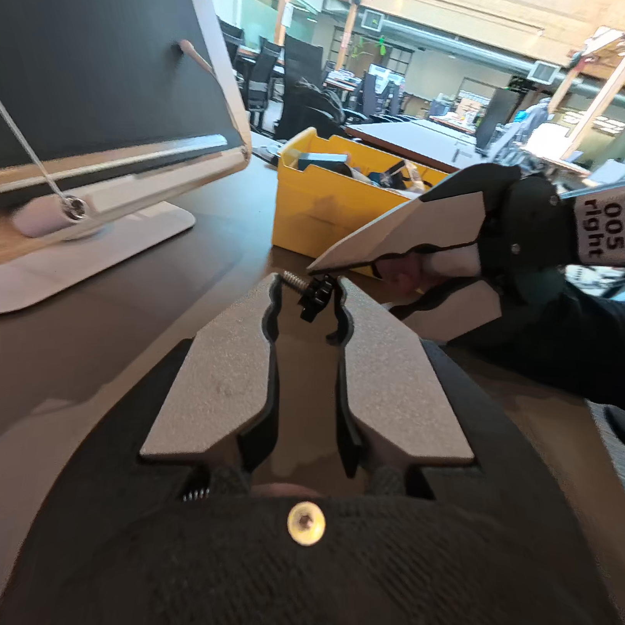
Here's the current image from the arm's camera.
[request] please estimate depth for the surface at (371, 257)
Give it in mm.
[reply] I'd estimate 141mm.
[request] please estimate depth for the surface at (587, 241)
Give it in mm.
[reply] I'd estimate 177mm.
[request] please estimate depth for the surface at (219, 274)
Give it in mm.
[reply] I'd estimate 294mm.
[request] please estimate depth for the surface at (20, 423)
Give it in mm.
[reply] I'd estimate 156mm.
